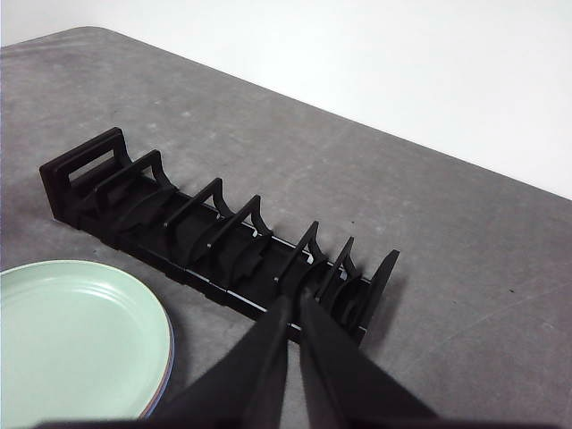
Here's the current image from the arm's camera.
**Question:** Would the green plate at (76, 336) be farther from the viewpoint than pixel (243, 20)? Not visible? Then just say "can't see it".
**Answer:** No.

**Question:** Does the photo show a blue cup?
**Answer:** No.

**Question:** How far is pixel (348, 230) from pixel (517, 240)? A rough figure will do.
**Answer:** 26 centimetres.

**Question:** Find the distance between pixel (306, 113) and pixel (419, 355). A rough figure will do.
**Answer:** 52 centimetres.

